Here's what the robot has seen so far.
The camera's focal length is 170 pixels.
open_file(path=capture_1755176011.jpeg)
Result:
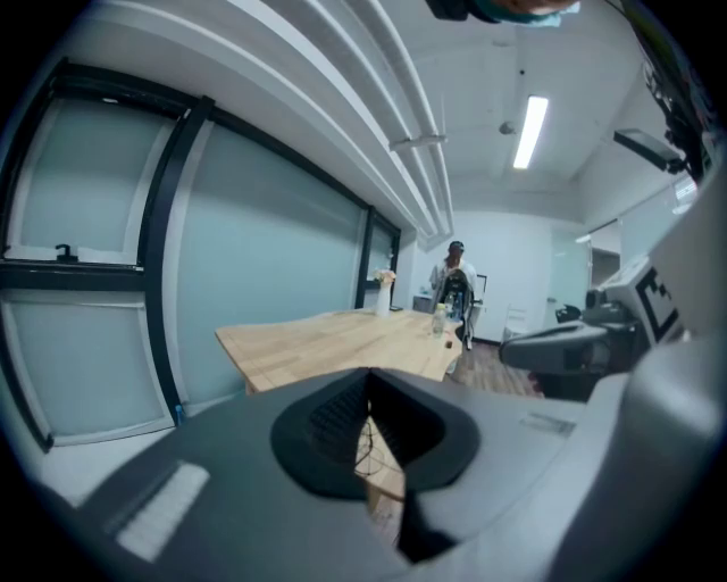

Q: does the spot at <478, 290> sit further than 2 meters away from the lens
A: Yes.
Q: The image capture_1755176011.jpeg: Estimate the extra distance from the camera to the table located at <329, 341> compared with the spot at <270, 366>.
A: 0.24 meters.
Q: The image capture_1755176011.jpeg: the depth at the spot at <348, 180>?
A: 1.41 meters.
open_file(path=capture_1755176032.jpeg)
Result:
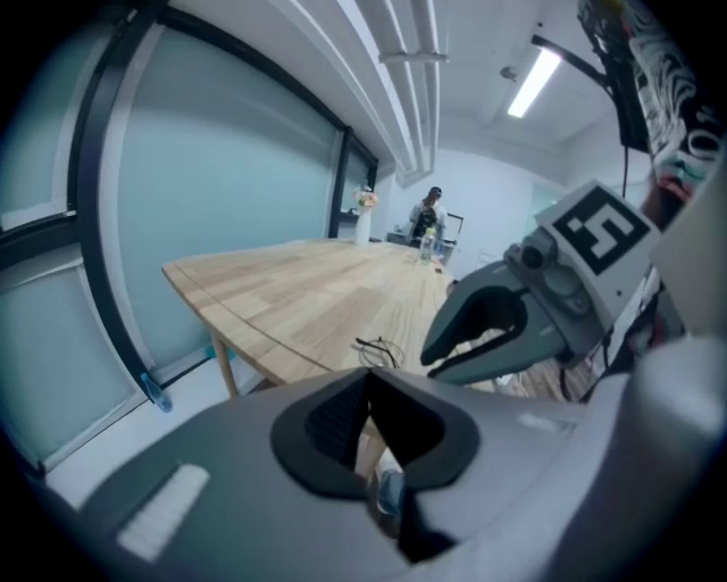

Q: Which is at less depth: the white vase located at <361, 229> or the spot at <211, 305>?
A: The spot at <211, 305>.
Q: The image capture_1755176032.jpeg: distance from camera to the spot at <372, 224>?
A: 2.61 meters.
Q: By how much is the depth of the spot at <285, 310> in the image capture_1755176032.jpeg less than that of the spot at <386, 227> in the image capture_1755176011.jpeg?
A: 2.19 meters.
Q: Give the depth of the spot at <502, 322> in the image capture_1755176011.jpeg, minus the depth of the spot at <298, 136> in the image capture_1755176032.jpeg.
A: 1.75 meters.
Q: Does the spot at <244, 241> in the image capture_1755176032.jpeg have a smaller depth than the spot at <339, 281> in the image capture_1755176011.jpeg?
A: Yes.
